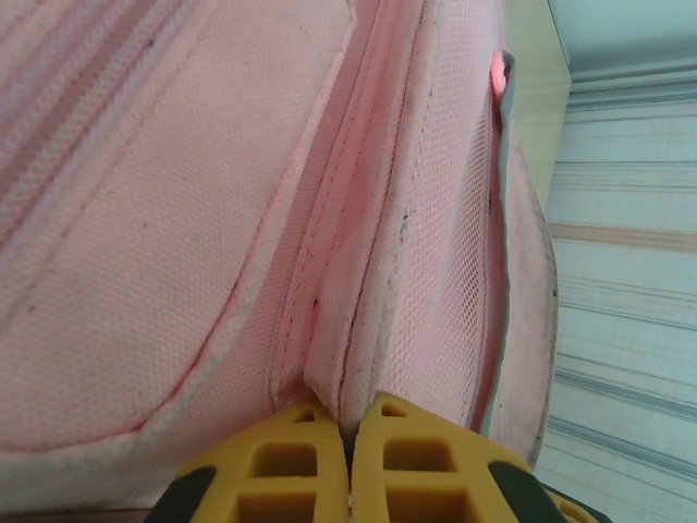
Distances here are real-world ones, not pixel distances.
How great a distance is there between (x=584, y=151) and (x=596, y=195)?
3.13 inches

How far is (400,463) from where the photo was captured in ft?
0.24

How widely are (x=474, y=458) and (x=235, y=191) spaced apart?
0.06m

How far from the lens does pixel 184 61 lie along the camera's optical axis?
7.1 cm

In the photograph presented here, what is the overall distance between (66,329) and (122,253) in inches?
0.54

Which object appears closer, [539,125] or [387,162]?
[387,162]

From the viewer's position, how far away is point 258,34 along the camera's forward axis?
0.264 ft

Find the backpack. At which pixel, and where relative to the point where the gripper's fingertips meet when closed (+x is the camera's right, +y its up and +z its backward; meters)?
(163, 219), offset (-0.032, 0.042, 0.021)

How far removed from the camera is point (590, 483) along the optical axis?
1.928 ft

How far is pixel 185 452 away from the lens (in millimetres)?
82

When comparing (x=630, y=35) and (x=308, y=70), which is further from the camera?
(x=630, y=35)

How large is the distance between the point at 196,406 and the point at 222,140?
50 mm

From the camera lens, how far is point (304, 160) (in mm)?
91

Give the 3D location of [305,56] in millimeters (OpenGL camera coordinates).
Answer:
(-8, 43, -88)

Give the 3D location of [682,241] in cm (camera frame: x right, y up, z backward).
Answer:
(47.0, 2.8, -58.8)

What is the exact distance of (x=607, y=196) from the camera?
25.88 inches

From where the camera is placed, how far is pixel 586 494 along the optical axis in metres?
0.59

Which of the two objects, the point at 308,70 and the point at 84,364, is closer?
the point at 84,364
